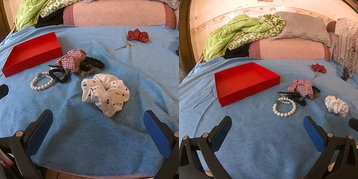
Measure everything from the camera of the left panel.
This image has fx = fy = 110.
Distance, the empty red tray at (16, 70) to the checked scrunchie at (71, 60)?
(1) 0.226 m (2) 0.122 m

1

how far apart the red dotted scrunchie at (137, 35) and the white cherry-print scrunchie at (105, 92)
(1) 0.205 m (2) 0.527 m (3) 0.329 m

3

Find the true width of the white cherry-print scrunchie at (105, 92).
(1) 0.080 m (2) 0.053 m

1

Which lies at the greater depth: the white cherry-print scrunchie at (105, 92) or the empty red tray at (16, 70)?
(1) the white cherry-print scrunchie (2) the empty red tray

2

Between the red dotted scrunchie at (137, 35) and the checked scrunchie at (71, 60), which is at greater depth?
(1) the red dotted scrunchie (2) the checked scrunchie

1

